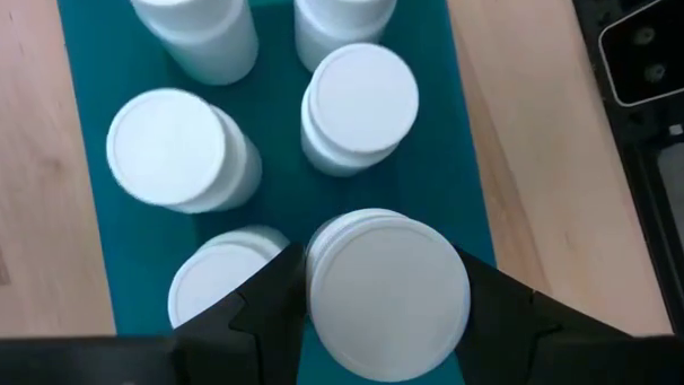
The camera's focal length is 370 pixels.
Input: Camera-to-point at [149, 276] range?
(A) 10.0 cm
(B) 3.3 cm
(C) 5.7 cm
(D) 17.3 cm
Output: (D)
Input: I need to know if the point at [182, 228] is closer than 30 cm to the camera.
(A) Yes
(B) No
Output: (A)
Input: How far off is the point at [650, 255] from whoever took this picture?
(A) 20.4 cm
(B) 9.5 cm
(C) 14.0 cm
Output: (A)
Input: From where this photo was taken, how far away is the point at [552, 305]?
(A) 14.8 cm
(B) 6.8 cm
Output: (B)
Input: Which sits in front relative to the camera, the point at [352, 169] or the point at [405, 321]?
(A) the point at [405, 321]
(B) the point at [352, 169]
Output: (A)
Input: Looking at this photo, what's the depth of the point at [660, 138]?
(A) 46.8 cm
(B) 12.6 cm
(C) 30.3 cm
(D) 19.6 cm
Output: (D)
